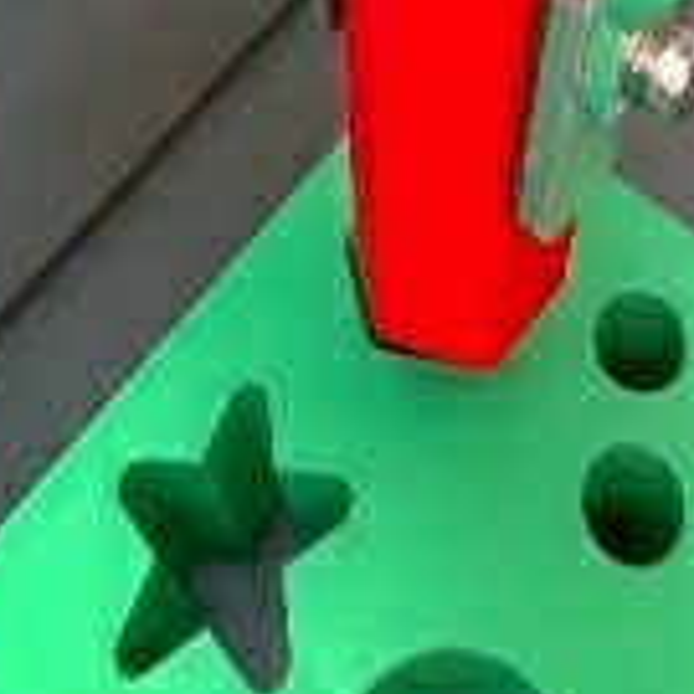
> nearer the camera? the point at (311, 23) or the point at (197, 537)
point at (197, 537)
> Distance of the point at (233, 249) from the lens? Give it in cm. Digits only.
28.5
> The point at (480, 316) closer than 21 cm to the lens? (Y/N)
Y.
